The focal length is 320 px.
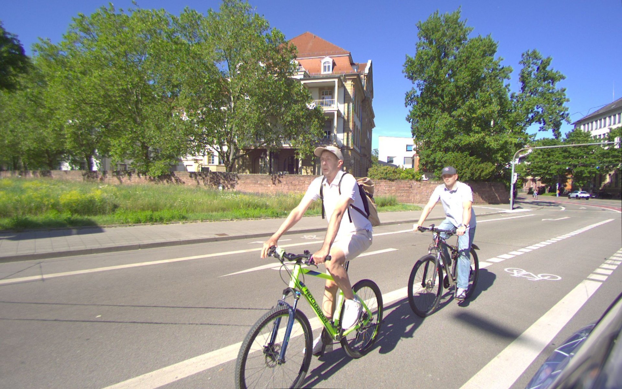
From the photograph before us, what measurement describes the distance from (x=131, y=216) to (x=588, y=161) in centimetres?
9537

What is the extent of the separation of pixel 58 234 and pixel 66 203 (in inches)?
102

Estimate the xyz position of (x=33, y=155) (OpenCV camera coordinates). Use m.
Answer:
(-44.65, -5.51, 52.62)

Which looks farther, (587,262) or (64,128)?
(64,128)

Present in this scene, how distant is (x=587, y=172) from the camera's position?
71144mm

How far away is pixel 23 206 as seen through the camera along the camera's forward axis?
1020 cm

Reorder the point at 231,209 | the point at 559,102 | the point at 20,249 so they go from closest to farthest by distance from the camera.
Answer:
the point at 20,249, the point at 231,209, the point at 559,102

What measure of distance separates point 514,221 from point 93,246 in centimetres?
1796

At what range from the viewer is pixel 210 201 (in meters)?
14.4

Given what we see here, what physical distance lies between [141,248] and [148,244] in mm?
186

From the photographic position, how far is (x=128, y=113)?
3331 cm

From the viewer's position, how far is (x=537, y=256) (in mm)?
7572

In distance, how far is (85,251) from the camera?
23.8 ft

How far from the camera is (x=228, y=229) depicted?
10.6 metres

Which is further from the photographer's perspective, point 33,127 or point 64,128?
point 33,127

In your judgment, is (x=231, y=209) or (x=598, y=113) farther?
(x=598, y=113)

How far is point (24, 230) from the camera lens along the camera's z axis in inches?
346

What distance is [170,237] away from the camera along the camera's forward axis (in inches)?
346

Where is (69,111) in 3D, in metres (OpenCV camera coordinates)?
(-22.60, -7.20, 30.55)

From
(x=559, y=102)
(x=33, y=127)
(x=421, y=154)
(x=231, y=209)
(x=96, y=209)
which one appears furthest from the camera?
(x=421, y=154)

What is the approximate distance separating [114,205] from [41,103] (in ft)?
108

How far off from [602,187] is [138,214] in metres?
100

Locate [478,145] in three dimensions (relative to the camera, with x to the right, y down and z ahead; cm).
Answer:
(1695, -433, 3179)
